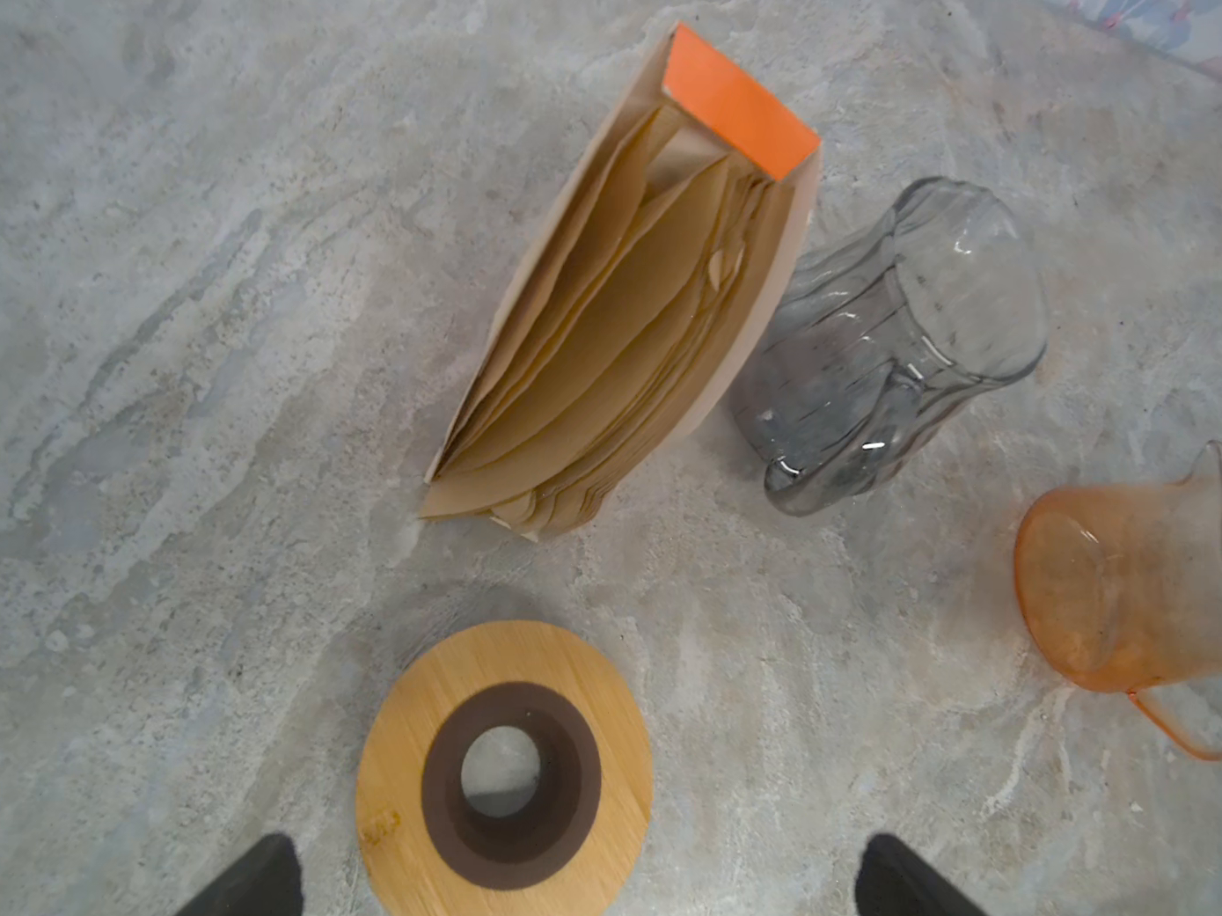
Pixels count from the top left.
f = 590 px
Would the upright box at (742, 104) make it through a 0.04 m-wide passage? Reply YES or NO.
NO
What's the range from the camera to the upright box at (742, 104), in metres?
The upright box at (742, 104) sits about 0.170 m away.
